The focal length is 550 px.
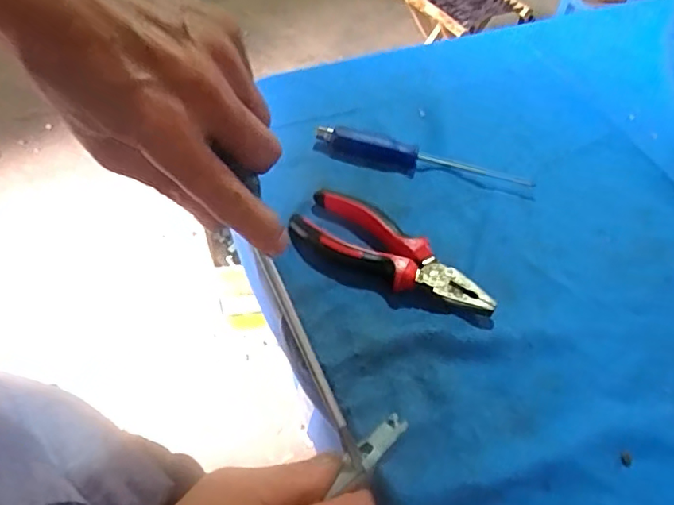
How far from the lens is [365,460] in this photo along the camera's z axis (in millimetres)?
307

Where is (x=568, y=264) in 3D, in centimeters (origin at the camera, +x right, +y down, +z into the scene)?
(17.7, 0.9, 40.6)

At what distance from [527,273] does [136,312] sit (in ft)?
3.16

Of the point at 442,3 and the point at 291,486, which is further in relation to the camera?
the point at 442,3

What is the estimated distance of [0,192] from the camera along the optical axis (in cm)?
134.8

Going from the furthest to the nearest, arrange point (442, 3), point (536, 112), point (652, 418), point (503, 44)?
point (442, 3), point (503, 44), point (536, 112), point (652, 418)

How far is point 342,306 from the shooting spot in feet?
1.25

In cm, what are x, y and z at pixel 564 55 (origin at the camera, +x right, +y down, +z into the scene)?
(24.7, -21.4, 57.6)

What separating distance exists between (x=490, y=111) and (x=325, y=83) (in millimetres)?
168

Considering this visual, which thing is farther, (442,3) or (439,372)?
(442,3)

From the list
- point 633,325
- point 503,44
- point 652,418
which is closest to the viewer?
point 652,418

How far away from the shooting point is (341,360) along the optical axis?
1.135 ft

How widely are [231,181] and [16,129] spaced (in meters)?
1.43

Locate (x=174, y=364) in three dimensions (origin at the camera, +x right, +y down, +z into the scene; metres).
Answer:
(-0.314, 0.219, 1.093)

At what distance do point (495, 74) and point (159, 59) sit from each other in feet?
1.35

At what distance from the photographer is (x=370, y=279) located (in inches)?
15.30

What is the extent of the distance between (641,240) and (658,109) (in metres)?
0.20

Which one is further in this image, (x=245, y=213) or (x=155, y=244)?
(x=155, y=244)

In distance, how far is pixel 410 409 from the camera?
0.33 m

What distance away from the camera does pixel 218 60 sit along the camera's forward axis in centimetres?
25.3

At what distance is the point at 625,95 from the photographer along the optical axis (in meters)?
0.54

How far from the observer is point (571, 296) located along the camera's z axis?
386 millimetres

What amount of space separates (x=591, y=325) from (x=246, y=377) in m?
0.78
